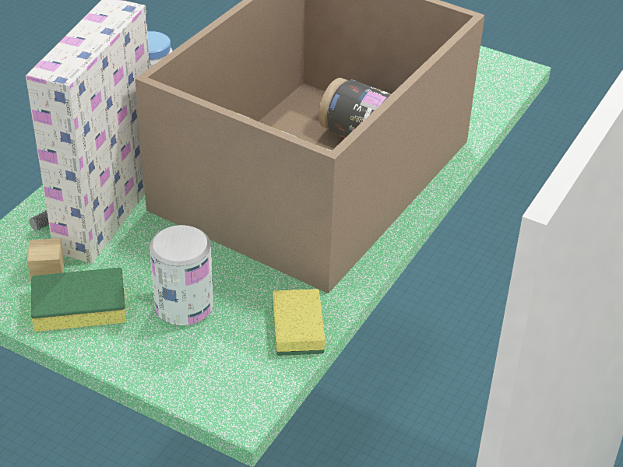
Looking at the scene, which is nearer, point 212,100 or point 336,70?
point 212,100

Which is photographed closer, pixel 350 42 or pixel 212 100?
pixel 212 100

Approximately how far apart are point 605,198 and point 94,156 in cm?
66.6

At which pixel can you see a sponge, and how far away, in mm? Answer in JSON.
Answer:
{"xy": [78, 299], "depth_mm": 1484}

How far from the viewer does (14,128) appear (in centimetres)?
333.0

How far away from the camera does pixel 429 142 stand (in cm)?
166.0

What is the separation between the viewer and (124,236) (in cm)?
162.1

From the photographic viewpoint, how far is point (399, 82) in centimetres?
179.6

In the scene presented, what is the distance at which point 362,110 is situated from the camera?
1.727m

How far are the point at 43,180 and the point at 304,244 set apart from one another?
1.115ft

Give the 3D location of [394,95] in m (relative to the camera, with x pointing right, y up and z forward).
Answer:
(0.105, 0.175, 1.505)

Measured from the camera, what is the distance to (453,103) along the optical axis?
168.6 centimetres

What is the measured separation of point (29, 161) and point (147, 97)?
178.2 cm

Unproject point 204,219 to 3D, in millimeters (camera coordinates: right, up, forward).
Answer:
(-144, 19, 1601)

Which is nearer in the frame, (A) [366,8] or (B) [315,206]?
(B) [315,206]

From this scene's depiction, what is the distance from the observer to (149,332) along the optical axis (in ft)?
4.871

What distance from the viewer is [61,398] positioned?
259.1cm

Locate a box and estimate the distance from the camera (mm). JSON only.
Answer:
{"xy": [91, 126], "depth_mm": 1473}

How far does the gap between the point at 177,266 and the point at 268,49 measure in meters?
0.475
